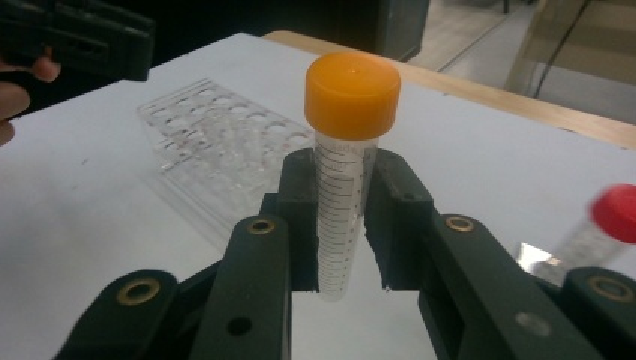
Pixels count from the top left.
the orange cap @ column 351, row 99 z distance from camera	0.07 metres
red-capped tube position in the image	column 611, row 215
